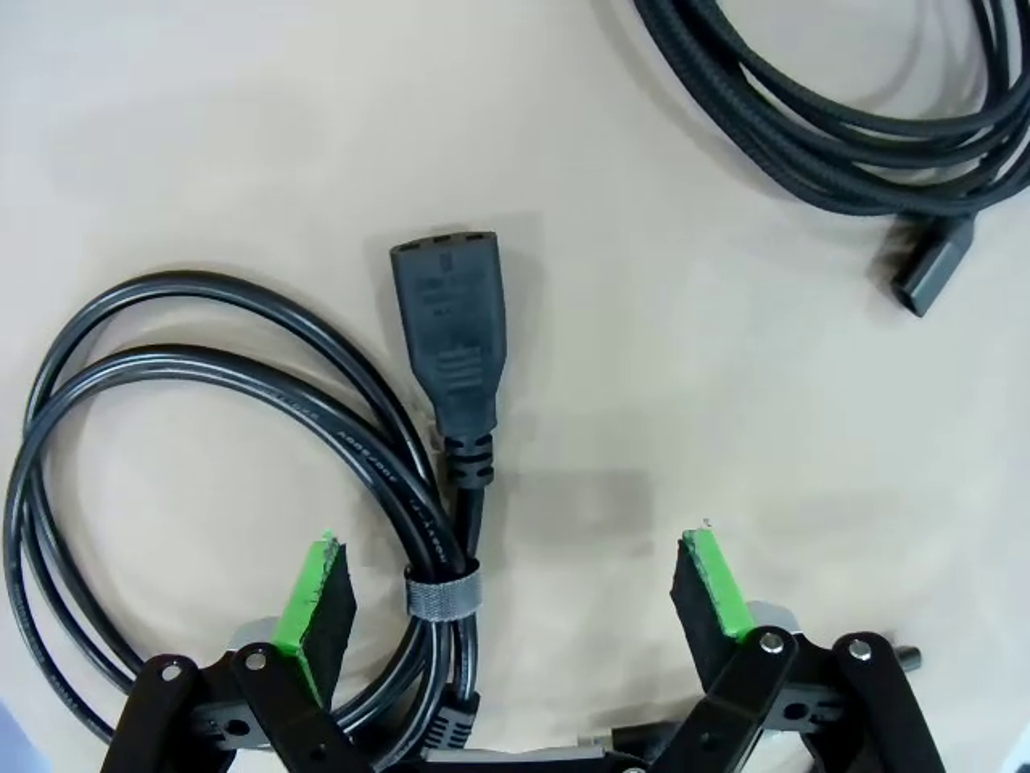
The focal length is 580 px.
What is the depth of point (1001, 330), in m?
0.152
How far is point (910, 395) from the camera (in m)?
0.155
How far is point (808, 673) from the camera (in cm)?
8.9
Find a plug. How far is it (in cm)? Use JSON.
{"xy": [448, 285], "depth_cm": 12.0}
